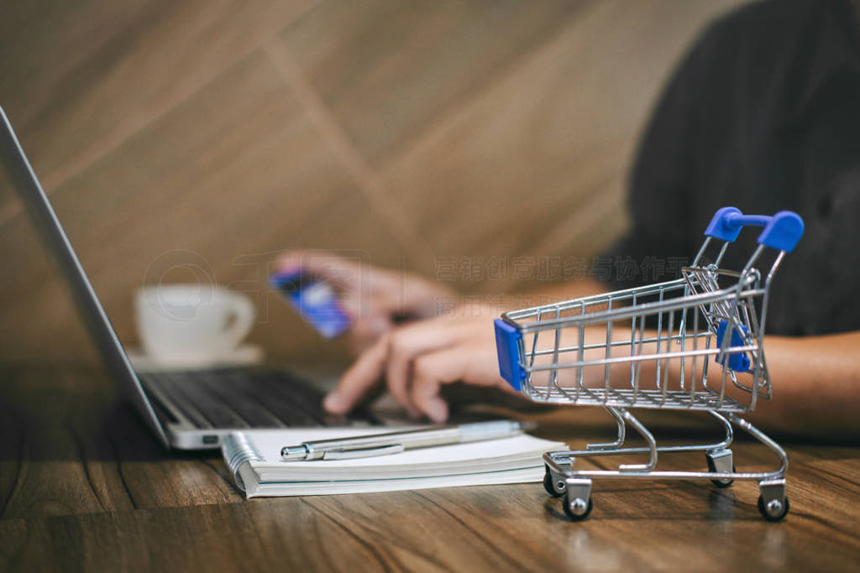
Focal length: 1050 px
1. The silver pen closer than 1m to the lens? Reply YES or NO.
YES
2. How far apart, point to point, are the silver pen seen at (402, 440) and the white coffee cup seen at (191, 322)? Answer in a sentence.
The distance of the silver pen seen at (402, 440) from the white coffee cup seen at (191, 322) is about 0.359m.
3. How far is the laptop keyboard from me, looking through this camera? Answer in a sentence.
The distance between the lens and the laptop keyboard is 0.702m.
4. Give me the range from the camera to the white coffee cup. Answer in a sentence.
From the lens, the white coffee cup is about 0.863m away.
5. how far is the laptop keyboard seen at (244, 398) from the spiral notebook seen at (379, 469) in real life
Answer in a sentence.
Going straight from the spiral notebook seen at (379, 469) to the laptop keyboard seen at (244, 398) covers 0.199m.
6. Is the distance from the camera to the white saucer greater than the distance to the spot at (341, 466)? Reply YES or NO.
YES
